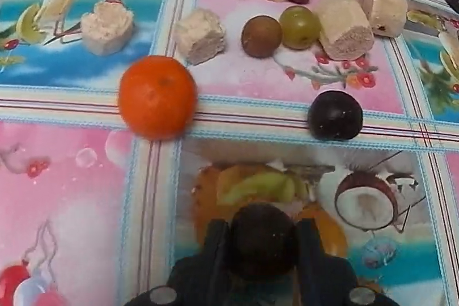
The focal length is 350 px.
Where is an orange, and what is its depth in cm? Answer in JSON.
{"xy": [157, 93], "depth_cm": 13.0}
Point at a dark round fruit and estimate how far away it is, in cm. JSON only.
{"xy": [333, 115], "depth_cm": 15.5}
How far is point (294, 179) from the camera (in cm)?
15.3
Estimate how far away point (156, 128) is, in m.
0.13
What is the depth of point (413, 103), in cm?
19.5
